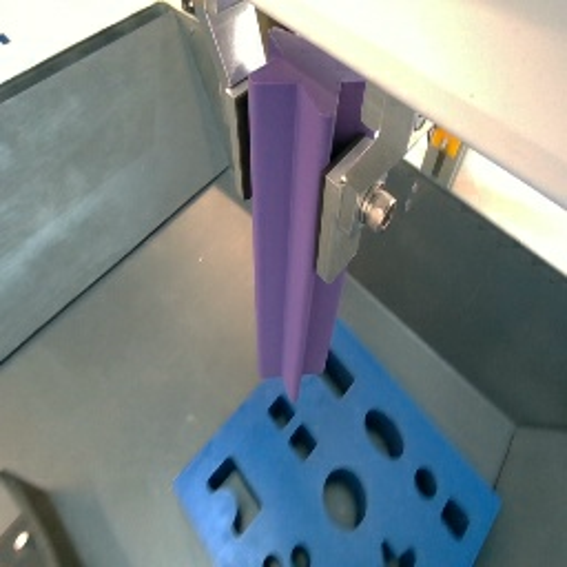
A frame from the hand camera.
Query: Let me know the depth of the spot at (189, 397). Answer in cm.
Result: Approximately 42.7 cm
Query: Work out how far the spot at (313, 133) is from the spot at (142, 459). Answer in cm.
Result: Approximately 37.9 cm
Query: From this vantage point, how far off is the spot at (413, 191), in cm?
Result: Approximately 39.4 cm
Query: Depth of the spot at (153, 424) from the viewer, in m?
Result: Approximately 0.412 m
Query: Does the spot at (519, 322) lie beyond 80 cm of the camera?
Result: No
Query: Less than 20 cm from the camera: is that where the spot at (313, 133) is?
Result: Yes
